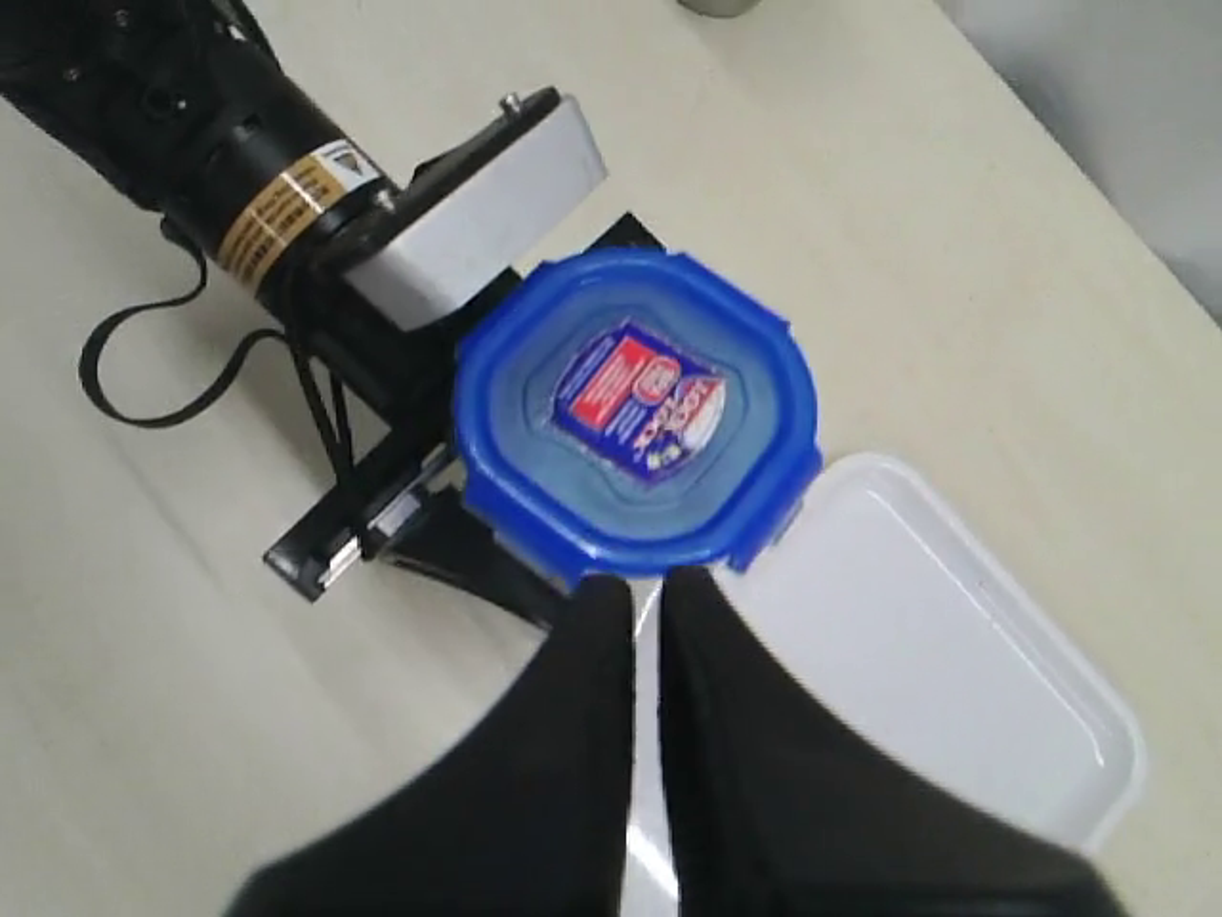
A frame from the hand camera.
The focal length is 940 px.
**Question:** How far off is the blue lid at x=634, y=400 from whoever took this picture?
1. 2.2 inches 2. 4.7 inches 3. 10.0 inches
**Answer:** 3

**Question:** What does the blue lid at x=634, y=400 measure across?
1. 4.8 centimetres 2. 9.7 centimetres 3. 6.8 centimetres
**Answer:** 2

